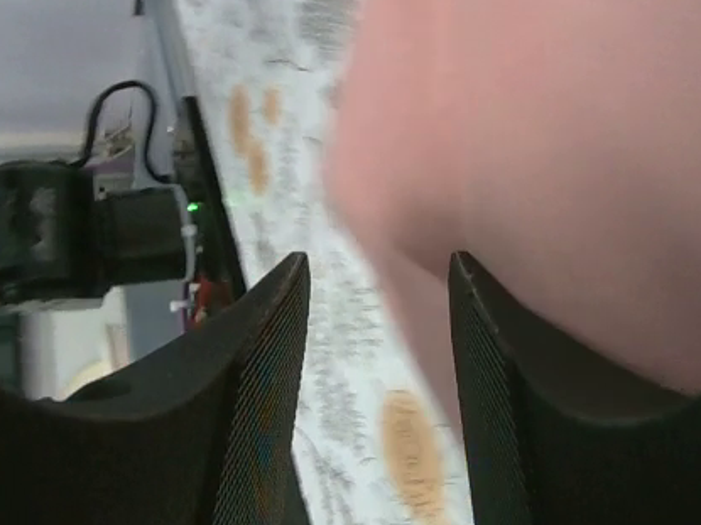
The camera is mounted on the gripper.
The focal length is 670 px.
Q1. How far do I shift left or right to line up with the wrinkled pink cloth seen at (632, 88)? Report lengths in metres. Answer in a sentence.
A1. Laterally, the wrinkled pink cloth lies away from the gripper tips by 0.044m right.

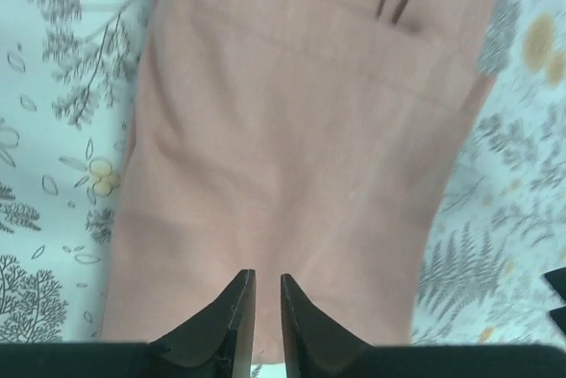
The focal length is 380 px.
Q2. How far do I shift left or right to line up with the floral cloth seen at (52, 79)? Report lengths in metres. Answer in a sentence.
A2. Laterally, the floral cloth seen at (52, 79) lies away from the gripper tips by 0.087m left.

